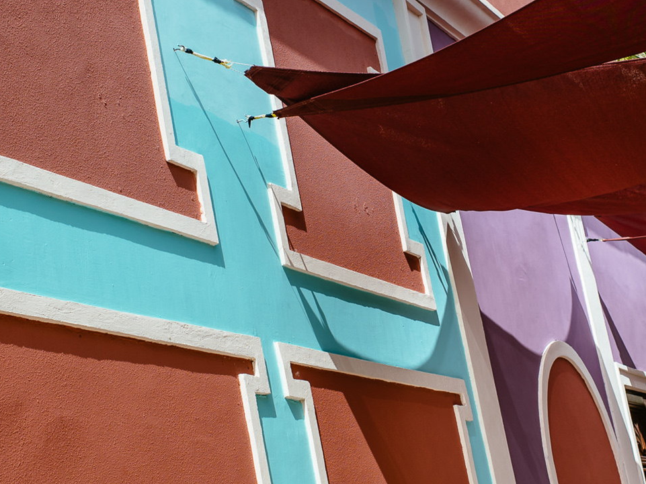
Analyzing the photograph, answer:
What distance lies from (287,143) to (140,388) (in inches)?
70.7

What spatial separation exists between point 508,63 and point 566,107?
56 cm

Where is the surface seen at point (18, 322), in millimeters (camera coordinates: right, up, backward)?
(-918, -244, -3625)

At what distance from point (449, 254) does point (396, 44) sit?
4.32 feet

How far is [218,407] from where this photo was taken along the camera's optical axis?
4393 millimetres

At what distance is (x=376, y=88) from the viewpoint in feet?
14.0

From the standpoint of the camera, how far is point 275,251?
5.10 m

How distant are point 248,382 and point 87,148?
1.08 metres

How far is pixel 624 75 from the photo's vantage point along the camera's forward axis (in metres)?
4.44

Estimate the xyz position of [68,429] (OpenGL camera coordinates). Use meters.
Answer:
(-0.78, -0.58, -3.66)

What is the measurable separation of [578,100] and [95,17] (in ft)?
6.12

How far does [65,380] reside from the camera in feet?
12.2

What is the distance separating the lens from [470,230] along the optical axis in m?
7.24

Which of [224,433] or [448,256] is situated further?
[448,256]

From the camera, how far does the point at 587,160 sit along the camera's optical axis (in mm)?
4879

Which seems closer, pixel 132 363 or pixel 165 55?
pixel 132 363

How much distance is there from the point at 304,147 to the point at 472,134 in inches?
49.5

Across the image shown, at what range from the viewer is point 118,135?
4.40 metres

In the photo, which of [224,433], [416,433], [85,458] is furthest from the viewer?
[416,433]

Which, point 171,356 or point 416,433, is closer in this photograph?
point 171,356

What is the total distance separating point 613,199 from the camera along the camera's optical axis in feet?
19.1

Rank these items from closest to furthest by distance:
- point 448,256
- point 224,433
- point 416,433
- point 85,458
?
point 85,458 < point 224,433 < point 416,433 < point 448,256

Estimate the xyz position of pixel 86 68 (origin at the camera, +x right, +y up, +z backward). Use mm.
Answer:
(-857, 632, -4363)
